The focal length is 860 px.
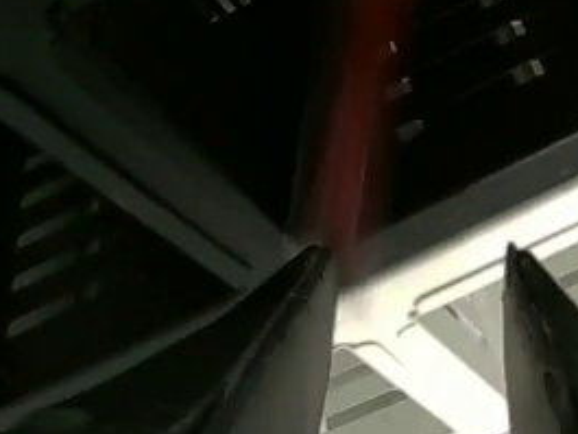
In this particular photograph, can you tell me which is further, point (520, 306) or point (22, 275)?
point (22, 275)

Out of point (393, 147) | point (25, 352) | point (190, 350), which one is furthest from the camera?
point (25, 352)

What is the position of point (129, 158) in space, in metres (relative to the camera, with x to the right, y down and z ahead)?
(-0.026, -0.010, 0.151)

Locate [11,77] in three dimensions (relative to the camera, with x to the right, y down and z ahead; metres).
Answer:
(-0.040, -0.021, 0.134)

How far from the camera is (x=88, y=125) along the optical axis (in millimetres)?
144

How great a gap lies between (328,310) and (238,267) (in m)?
0.032

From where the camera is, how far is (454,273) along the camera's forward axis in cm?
19.7

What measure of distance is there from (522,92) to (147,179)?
0.077 metres

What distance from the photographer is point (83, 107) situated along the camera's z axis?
0.141 m

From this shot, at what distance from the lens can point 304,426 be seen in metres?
0.136

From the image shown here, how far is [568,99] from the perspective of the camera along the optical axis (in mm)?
166

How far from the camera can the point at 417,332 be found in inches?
8.52

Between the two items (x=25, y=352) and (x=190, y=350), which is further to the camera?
(x=25, y=352)

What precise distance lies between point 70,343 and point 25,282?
2.4cm

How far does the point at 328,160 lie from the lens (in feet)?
0.575

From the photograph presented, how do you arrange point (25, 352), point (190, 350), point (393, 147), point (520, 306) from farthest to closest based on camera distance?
point (25, 352) > point (393, 147) > point (520, 306) > point (190, 350)

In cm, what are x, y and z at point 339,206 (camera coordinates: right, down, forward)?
(1.0, -0.2, 17.1)

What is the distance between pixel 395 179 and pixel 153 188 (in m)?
0.051

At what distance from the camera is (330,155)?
0.176 m

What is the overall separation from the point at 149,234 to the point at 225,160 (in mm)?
52

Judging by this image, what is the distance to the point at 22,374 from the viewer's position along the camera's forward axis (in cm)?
20.4

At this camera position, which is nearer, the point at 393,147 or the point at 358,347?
the point at 393,147

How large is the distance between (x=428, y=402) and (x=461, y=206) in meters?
0.092
